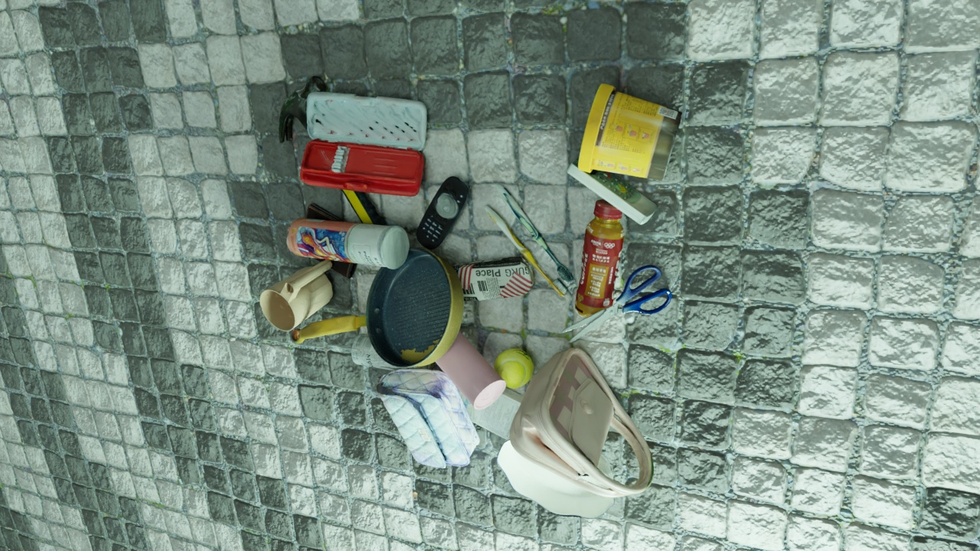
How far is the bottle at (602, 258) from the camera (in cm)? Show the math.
Endpoints: (605, 200), (587, 316)
Actual size ≈ 17.5 cm
Size in the image = √((605 - 587)² + (316 - 200)²) = 117 px
Focal length ≈ 700 px
Distance = focal length · actual size / size in the image = 700 · 17.5 / 117 = 104.7 cm
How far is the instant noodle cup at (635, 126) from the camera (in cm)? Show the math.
Endpoints: (610, 85), (586, 173)
Actual size ≈ 12.2 cm
Size in the image = √((610 - 586)² + (173 - 85)²) = 91 px
Distance = focal length · actual size / size in the image = 700 · 12.2 / 91 = 93.8 cm
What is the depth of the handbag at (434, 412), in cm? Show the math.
Endpoints: (405, 369), (459, 466)
Actual size ≈ 19.5 cm
Size in the image = √((459 - 405)² + (466 - 369)²) = 111 px
Distance = focal length · actual size / size in the image = 700 · 19.5 / 111 = 123.0 cm
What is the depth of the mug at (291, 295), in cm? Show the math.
Endpoints: (260, 307), (331, 264)
Actual size ≈ 14.9 cm
Size in the image = √((331 - 260)² + (307 - 264)²) = 83 px
Distance = focal length · actual size / size in the image = 700 · 14.9 / 83 = 125.7 cm
